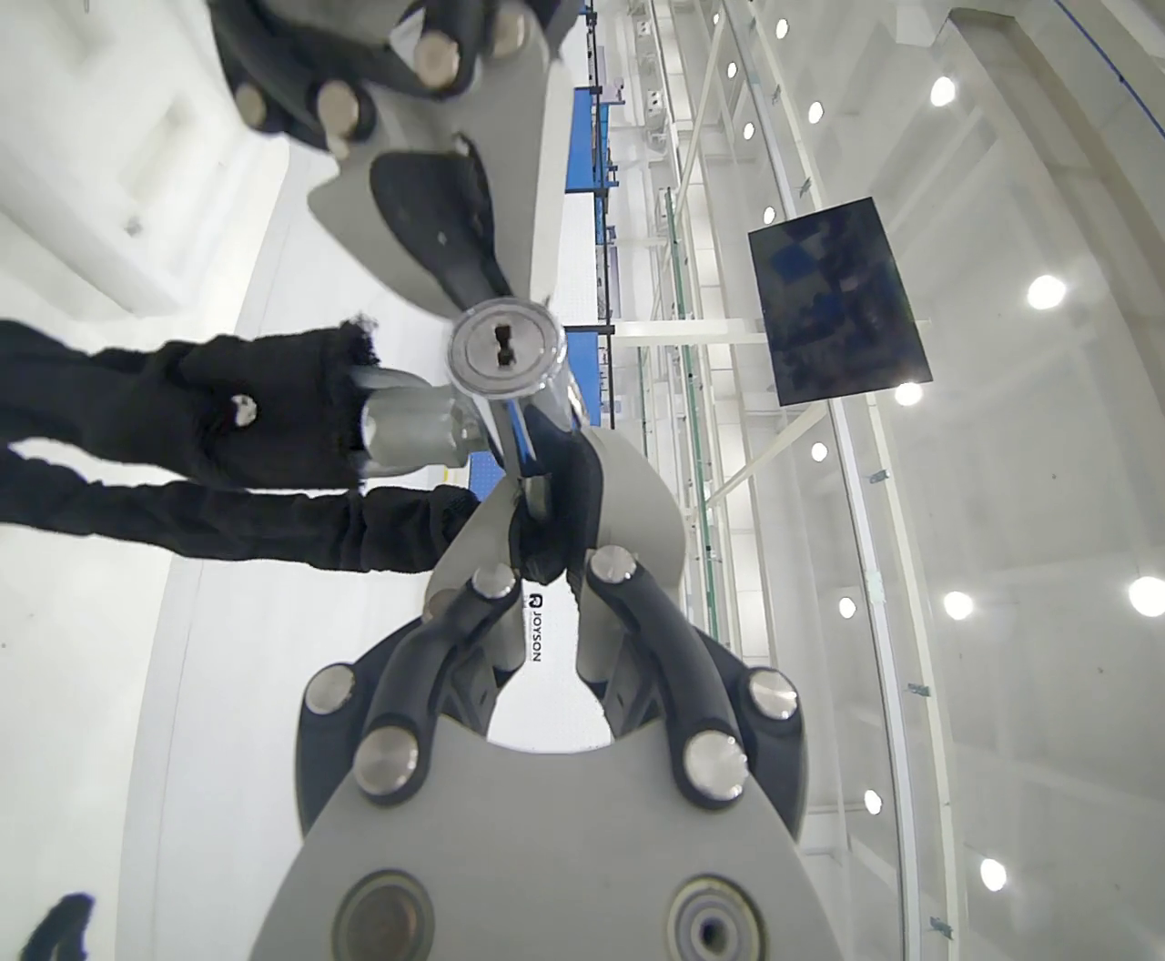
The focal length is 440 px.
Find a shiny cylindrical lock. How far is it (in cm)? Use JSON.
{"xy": [507, 348], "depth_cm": 7.6}
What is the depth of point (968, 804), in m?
2.949
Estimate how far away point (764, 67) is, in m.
4.383
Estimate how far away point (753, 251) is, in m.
3.164
